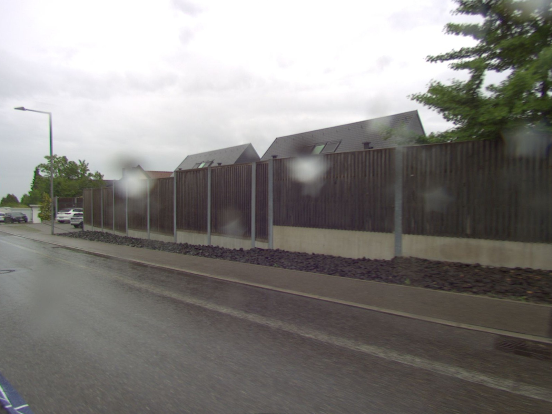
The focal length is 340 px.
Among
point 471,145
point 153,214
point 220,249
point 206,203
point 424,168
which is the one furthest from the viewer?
point 153,214

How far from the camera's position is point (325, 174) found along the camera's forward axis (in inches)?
366

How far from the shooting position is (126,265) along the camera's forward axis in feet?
58.1

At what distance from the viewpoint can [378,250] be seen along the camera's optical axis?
27.7ft

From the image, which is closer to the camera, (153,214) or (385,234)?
(385,234)

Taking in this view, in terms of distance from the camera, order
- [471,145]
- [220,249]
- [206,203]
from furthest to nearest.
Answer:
[206,203], [220,249], [471,145]

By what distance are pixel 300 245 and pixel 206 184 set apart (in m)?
4.83

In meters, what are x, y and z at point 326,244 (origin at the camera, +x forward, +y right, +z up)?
(9.32, 1.36, -0.97)

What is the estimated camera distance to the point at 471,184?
284 inches

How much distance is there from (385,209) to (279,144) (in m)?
28.9

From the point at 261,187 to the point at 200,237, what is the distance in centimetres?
381

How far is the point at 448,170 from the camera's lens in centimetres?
744

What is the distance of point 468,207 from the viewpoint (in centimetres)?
727

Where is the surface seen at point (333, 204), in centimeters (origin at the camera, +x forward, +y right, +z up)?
(916, 152, 6)

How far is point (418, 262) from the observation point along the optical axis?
25.1ft

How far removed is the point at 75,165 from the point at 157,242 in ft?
199

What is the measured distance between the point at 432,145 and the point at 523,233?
7.92 ft

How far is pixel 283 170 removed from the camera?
1020 cm

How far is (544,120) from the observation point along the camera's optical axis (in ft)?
20.8

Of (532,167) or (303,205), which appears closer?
(532,167)

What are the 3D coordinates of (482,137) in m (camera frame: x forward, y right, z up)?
(7.04, 4.14, 1.36)

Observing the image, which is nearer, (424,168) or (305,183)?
(424,168)

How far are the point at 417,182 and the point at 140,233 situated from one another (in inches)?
530
